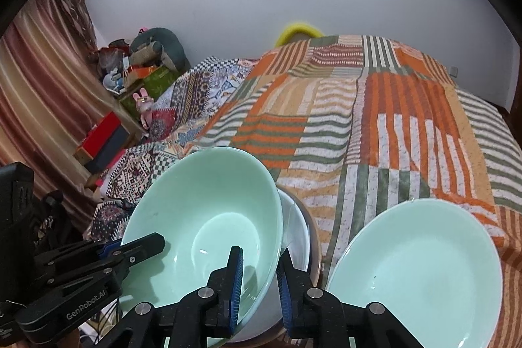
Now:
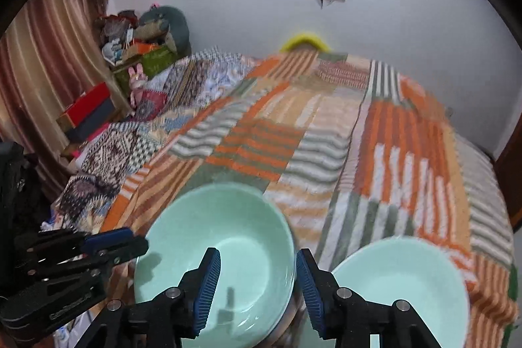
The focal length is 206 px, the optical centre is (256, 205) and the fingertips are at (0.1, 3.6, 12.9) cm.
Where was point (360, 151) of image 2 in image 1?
[362, 124]
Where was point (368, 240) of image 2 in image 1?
[384, 208]
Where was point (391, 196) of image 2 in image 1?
[399, 162]
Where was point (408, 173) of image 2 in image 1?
[415, 136]
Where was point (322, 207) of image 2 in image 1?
[333, 184]
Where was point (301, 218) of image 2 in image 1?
[314, 198]
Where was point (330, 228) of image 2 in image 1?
[343, 203]
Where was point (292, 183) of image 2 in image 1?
[302, 167]
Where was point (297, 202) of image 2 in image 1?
[309, 183]
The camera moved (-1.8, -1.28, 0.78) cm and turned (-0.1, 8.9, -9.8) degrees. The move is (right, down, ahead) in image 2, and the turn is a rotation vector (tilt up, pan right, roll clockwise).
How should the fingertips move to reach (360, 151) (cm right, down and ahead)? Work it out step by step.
Match in image 1: (362, 124)
Lens distortion: too large to triangulate
Estimated depth ≈ 23.3 cm
Right of the camera ≈ 13.3 cm
Down from the camera ≈ -7.0 cm
From the fingertips = (right, down, depth) − fingertips = (13.3, -7.0, 23.3) − (0.1, 3.6, 12.9) = (13.2, -10.6, 10.4) cm
Would closing now pinch that exact spot? no
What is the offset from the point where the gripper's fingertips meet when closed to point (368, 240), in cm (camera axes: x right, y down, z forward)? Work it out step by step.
Match in image 1: (384, 208)
Lens distortion: too large to triangulate
Estimated depth ≈ 17.5 cm
Right of the camera ≈ 10.8 cm
Down from the camera ≈ 3.3 cm
From the fingertips = (right, down, depth) − fingertips = (10.8, 3.3, 17.5) − (0.1, 3.6, 12.9) = (10.7, -0.3, 4.6) cm
Would closing now pinch that exact spot? no
